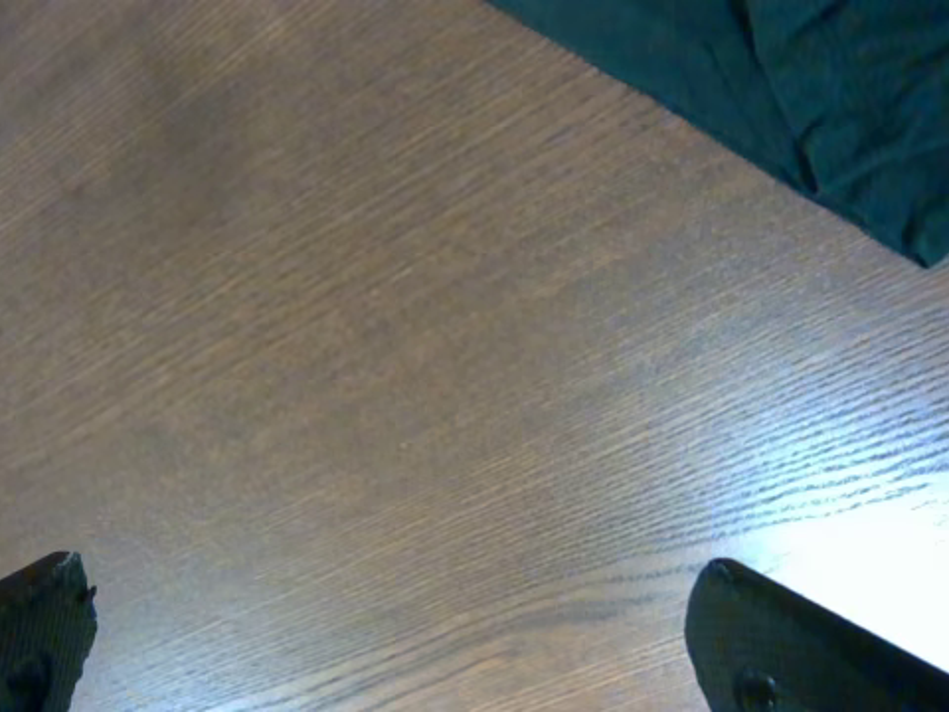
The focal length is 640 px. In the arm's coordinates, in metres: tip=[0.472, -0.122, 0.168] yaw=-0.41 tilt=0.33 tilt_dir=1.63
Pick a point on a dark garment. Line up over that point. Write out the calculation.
Dark garment: at (862, 91)
Going straight down, the gripper lands at: (456, 381)
Gap right in the image ≈ 0.141 m
Gap up in the image ≈ 0.109 m
Image right, in the arm's axes = (cos(yaw), sin(yaw)) = (cos(-0.41), sin(-0.41)) = (0.917, -0.399)
Image up, in the arm's axes = (-sin(yaw), cos(yaw)) = (0.399, 0.917)
Move = gap right × image right + gap up × image up = 0.141 × (0.917, -0.399) + 0.109 × (0.399, 0.917) = (0.173, 0.044) m
Target = tip + move = (0.472, -0.122) + (0.173, 0.044) = (0.645, -0.078) m
Length of the move = √(0.173² + 0.044²) = 0.179 m
Lined up before moving (within 0.02 m)? 0.179 ≥ 0.02, so no
